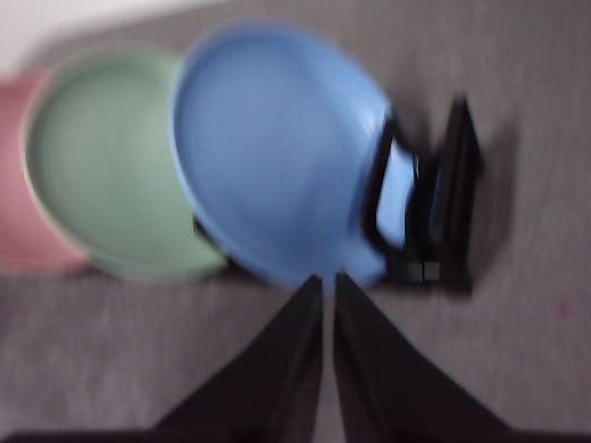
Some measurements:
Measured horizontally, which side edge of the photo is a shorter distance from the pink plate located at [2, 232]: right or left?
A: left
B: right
A: left
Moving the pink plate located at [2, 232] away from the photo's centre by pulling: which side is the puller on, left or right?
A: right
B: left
B: left
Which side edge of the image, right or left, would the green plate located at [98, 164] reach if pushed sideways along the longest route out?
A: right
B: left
A: right
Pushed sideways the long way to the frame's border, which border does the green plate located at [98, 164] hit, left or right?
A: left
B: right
B: right
